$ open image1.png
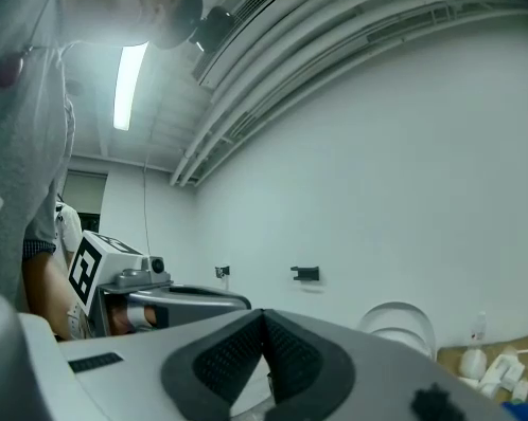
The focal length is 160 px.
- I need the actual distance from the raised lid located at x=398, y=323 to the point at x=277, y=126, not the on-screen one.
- Approx. 166.1 centimeters
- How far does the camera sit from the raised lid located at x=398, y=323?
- Approx. 41.2 centimeters
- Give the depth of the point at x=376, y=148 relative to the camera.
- Approx. 80.4 centimeters
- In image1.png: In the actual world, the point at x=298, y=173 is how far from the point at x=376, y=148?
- Approx. 55.7 centimeters
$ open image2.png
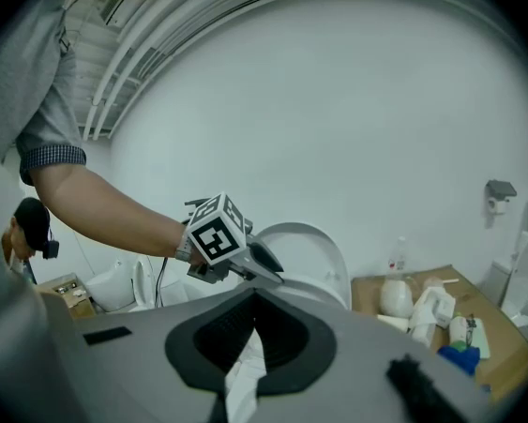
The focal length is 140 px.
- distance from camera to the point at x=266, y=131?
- Approx. 64.0 centimeters
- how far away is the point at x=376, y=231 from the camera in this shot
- Approx. 52.2 centimeters
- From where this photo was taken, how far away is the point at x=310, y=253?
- Approx. 41.1 centimeters
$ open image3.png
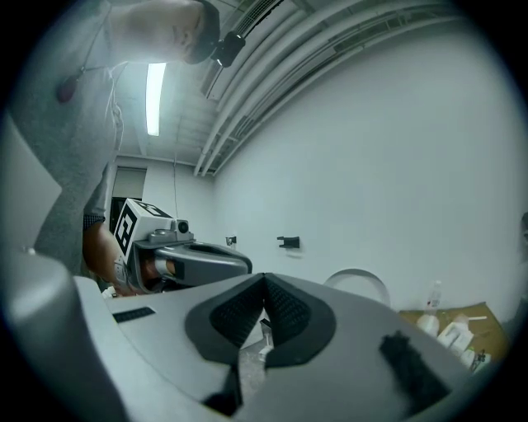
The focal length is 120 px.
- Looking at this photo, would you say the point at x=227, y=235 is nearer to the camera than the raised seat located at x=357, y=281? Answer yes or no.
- No
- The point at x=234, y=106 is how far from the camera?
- Approx. 110.2 centimeters
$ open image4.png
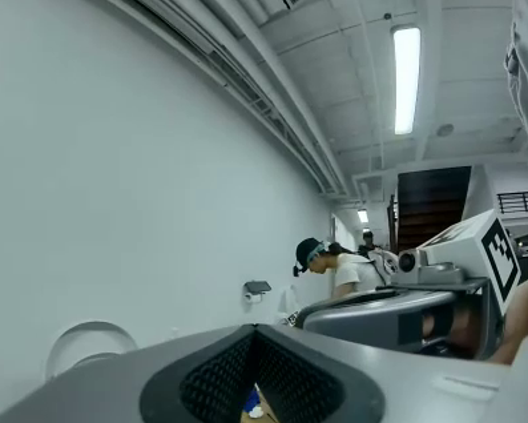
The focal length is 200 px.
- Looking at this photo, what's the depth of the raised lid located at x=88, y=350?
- Approx. 38.6 centimeters
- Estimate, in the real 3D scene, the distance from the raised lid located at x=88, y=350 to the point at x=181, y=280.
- Approx. 59.7 centimeters
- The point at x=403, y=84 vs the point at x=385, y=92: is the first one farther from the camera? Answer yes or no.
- No
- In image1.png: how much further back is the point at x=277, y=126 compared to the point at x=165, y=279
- Approx. 128.3 centimeters
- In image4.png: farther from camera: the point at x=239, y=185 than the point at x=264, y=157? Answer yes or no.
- No
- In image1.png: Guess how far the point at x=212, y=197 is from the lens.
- Approx. 223.6 centimeters
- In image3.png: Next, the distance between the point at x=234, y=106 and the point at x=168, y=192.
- Approx. 215.7 centimeters
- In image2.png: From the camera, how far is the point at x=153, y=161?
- Approx. 97.8 centimeters
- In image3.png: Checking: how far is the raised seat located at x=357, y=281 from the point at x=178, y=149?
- Approx. 308.2 centimeters
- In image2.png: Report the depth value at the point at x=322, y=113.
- Approx. 54.0 centimeters
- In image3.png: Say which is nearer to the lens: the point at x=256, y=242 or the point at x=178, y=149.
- The point at x=256, y=242
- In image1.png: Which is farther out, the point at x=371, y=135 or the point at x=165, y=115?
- The point at x=165, y=115
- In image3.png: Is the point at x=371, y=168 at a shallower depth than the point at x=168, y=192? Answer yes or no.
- Yes
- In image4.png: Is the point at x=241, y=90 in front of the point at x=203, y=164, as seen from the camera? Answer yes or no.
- No
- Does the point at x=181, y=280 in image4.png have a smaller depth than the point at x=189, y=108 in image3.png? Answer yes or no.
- Yes
